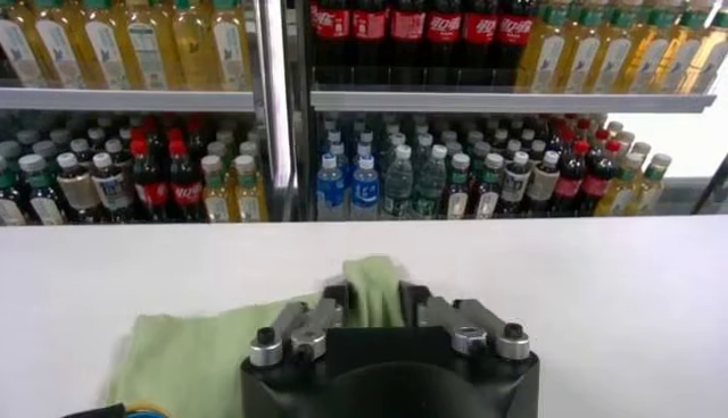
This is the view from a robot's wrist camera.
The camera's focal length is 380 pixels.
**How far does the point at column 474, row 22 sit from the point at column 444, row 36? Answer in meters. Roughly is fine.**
0.05

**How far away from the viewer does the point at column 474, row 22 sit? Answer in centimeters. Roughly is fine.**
61

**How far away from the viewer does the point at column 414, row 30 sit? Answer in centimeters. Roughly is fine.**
61

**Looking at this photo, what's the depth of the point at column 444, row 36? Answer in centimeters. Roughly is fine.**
62

